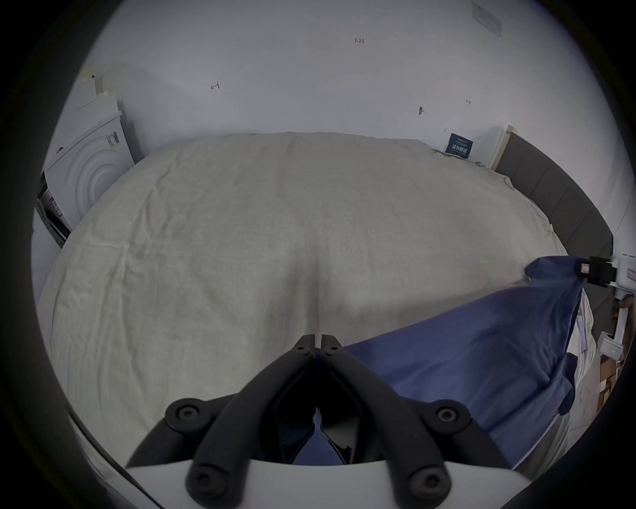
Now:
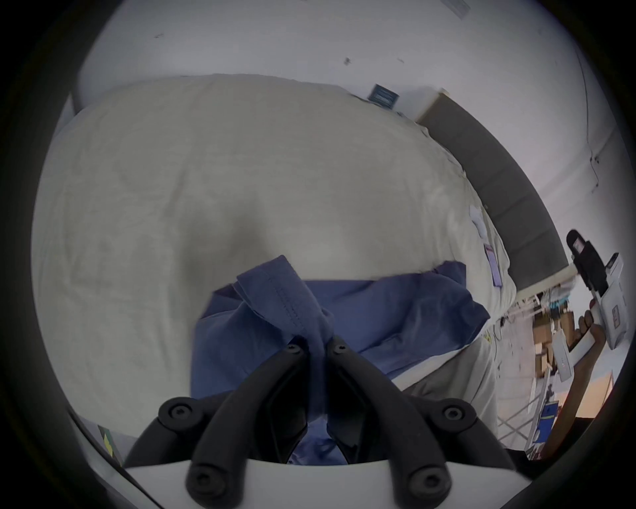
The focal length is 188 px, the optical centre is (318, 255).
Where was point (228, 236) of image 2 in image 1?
hidden
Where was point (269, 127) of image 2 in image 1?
[395, 220]
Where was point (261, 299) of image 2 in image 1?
moved
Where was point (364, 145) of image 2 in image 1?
[483, 230]
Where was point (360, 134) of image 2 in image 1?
[473, 212]
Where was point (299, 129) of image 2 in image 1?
[425, 220]
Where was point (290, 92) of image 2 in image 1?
[386, 158]
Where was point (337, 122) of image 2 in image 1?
[449, 199]
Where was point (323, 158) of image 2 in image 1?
[461, 263]
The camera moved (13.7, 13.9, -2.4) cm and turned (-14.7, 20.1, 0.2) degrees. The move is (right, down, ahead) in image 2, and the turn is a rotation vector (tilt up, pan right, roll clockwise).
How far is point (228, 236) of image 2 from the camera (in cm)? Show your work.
Match in image 1: hidden, so can't triangulate
Depth by eye ≈ 22.9 cm
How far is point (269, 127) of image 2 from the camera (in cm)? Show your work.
Match in image 1: (395, 220)
Lens distortion: too large to triangulate
Depth by eye ≈ 35.4 cm
